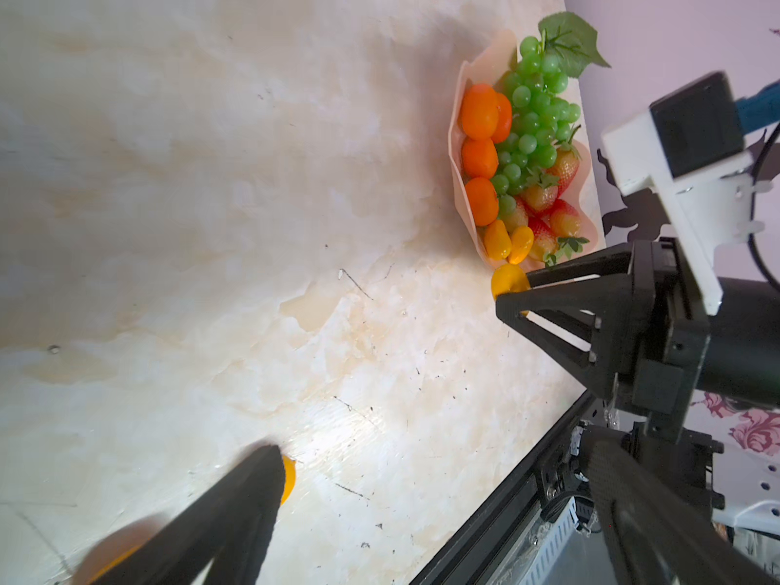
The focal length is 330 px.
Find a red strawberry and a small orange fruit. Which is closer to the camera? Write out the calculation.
Red strawberry: pixel (563, 214), depth ≈ 36.0 cm
Small orange fruit: pixel (482, 196), depth ≈ 30.4 cm
Comparison: 30.4 < 36.0
Answer: small orange fruit
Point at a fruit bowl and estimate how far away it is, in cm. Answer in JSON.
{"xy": [485, 69], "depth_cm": 30.3}
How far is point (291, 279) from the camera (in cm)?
21.6
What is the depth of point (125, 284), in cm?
16.1
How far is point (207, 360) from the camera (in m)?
0.181
